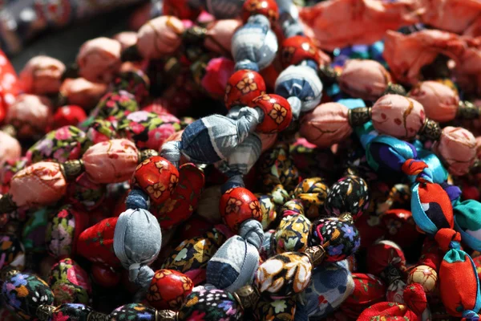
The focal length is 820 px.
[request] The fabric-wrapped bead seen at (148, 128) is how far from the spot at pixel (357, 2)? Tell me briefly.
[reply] roughly 12.0 centimeters
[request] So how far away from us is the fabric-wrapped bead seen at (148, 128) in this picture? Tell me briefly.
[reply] 31.7 centimeters, roughly.
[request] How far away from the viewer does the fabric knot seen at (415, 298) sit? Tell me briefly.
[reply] Depth: 26.8 centimeters.
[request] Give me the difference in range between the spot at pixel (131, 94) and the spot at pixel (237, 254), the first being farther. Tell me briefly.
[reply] The gap is 8.6 centimeters.
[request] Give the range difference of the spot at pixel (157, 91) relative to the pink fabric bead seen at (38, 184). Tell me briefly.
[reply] Roughly 8.2 centimeters farther from the camera.
